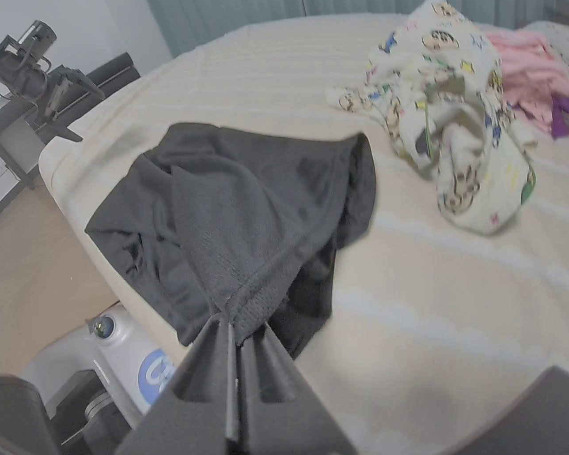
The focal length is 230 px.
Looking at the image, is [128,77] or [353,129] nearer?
[353,129]

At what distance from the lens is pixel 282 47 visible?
0.591 metres

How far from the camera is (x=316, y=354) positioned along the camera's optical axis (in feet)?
0.470

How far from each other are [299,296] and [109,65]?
2.581 m

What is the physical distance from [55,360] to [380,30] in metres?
1.263

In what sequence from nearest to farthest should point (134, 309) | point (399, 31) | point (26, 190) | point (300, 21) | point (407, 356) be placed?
1. point (407, 356)
2. point (134, 309)
3. point (399, 31)
4. point (300, 21)
5. point (26, 190)

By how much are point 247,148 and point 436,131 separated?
0.194m

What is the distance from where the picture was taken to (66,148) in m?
0.442

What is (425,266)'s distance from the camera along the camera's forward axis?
16.7 cm

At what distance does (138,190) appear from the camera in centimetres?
23.1

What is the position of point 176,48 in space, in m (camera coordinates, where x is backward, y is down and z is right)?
(-1.817, -1.940, -1.089)

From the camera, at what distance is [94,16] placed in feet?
3.466

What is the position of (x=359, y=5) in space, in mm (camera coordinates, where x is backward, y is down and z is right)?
(-1021, -1315, 556)

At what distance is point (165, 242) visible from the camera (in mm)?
184

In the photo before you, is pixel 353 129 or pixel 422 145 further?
pixel 353 129

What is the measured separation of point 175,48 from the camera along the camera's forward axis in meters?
1.821

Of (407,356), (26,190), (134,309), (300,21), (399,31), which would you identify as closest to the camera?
(407,356)

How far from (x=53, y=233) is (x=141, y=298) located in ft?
4.429

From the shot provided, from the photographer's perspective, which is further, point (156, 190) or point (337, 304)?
point (156, 190)

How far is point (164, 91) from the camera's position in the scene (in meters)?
0.530

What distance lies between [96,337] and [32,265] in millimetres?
1091

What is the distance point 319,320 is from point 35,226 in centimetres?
180.6

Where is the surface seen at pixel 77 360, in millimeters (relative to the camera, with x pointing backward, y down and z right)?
(-290, 273, -365)
